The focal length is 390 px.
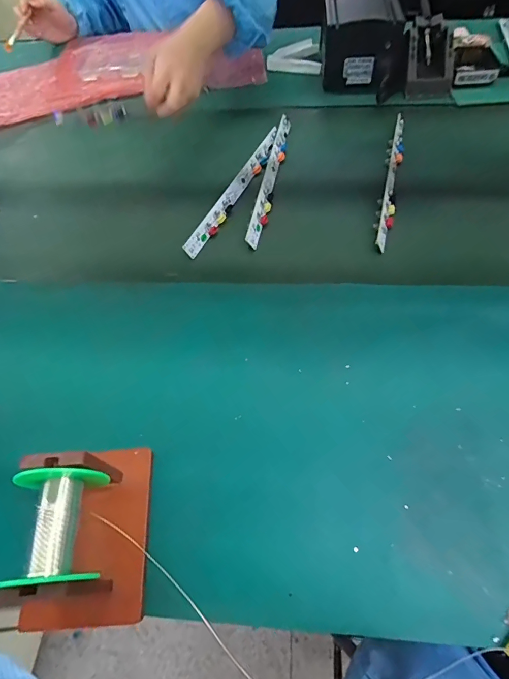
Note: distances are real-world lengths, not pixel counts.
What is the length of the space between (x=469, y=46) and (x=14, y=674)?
1.00 meters

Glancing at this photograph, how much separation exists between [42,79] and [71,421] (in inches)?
29.45

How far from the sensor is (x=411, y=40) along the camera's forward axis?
66.7cm

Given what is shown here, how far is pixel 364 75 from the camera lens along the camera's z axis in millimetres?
686

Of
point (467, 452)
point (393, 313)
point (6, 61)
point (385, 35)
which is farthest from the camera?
point (6, 61)

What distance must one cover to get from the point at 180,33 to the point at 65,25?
538 mm

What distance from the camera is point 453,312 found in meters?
0.45

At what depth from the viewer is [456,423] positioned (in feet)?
1.25

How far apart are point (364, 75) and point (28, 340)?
0.69 metres

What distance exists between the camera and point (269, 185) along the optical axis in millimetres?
576

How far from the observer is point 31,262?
530 millimetres

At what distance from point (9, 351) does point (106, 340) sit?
0.11m

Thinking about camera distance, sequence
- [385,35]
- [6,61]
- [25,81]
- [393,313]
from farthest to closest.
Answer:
[6,61]
[25,81]
[385,35]
[393,313]

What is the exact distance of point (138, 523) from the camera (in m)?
0.36

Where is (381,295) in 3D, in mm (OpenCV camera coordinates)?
(148, -52, 456)

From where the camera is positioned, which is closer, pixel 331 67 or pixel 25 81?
pixel 331 67

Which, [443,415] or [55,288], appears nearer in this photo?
[443,415]

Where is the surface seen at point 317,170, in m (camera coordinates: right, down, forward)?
(0.109, -0.294, 0.682)

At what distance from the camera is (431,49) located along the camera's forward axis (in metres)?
0.67

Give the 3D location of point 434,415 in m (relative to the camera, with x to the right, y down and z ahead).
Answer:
(0.178, 0.075, 0.388)

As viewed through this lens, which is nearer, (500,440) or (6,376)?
(500,440)

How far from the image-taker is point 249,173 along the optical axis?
597 mm

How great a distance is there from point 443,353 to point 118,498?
0.37 m
